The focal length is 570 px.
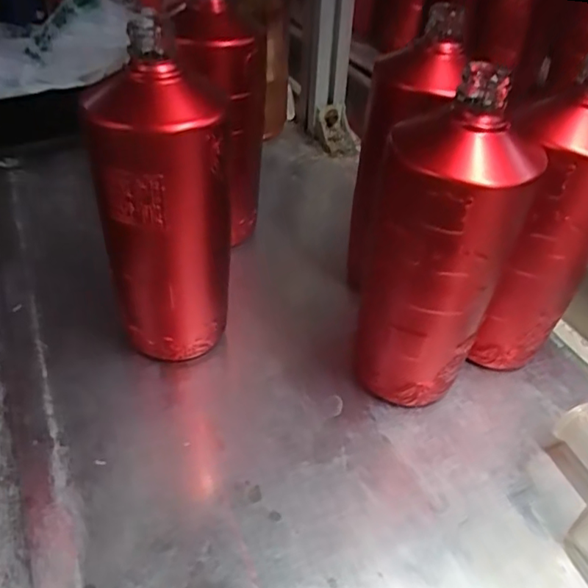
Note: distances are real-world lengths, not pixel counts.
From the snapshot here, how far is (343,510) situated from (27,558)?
0.171m

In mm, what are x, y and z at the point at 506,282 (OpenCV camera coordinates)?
(139, -7, 372)

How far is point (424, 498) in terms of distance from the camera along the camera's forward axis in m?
0.339

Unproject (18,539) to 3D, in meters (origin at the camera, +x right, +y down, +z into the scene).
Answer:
(-0.145, 0.129, 0.298)

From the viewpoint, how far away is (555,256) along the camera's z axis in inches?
14.16

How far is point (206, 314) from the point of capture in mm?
401

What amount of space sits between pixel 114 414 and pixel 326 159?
0.445 metres

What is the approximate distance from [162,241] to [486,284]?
0.621ft

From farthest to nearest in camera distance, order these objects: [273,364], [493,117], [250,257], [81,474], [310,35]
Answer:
[310,35]
[250,257]
[273,364]
[81,474]
[493,117]

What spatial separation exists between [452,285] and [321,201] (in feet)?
1.349

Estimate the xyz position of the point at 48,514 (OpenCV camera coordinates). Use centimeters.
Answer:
(-13.4, 12.1, 31.1)

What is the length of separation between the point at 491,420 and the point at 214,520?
201 mm

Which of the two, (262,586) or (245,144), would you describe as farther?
(245,144)

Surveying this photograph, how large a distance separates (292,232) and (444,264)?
38.7cm

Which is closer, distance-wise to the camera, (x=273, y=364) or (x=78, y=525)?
(x=78, y=525)

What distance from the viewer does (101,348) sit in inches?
16.72

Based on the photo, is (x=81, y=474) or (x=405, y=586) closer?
(x=405, y=586)

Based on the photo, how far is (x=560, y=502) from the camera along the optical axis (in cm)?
34.7

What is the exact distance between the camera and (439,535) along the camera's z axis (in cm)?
32.3

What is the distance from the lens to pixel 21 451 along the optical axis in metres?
0.339

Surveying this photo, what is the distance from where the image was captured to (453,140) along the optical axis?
312 mm

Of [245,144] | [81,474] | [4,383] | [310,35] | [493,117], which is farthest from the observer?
[310,35]

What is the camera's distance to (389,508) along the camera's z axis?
332mm
